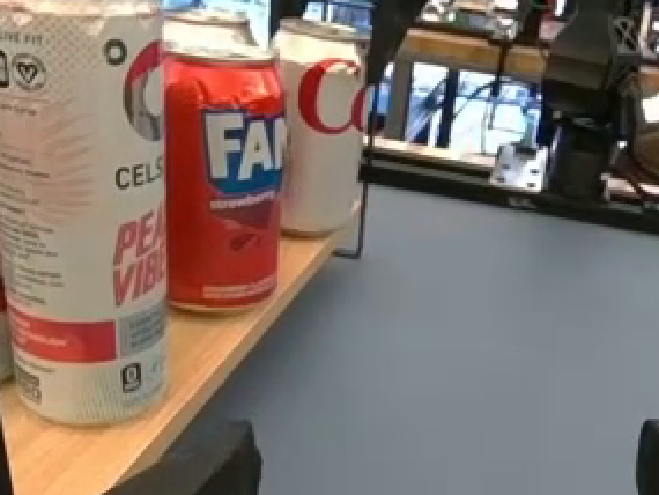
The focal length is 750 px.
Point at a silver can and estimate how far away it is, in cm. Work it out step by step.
Pixel: (317, 47)
Edge pixels: (318, 23), (324, 231)
Apparent size = √((324 - 318)² + (231 - 23)²) = 208 px
Actual size ≈ 12.5 cm
Distance from the camera = focal length · actual size / apparent size = 750 · 12.5 / 208 = 45.1 cm
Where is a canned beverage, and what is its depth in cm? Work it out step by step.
Pixel: (225, 100)
Edge pixels: (226, 45), (226, 311)
Apparent size = 311 - 45 = 266 px
Actual size ≈ 12.3 cm
Distance from the camera = focal length · actual size / apparent size = 750 · 12.3 / 266 = 34.7 cm
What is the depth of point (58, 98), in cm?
23.7
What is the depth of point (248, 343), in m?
0.378
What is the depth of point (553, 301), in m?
0.587
